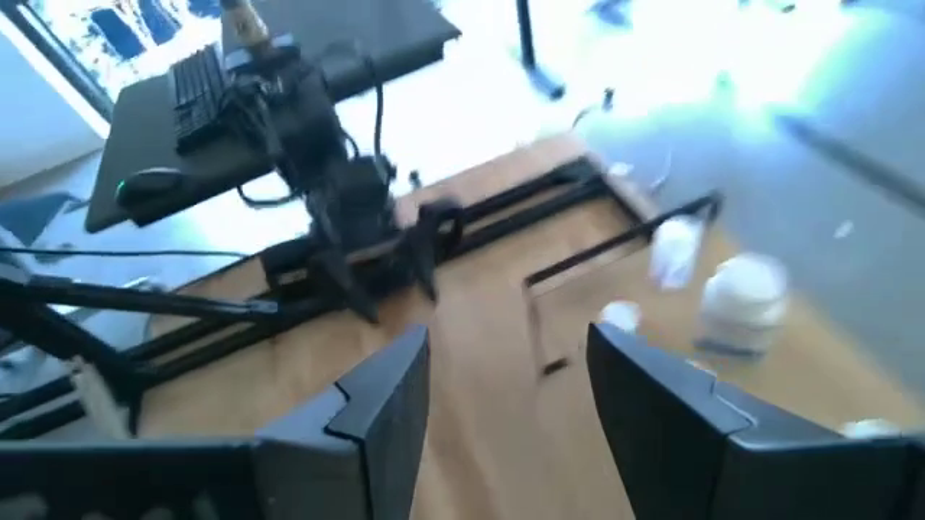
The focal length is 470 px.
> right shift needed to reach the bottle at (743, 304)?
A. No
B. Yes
B
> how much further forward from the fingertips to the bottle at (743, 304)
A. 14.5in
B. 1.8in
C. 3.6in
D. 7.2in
D
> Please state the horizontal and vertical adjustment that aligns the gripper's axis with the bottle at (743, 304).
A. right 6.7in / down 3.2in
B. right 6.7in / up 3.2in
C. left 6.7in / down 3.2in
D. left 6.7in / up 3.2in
A
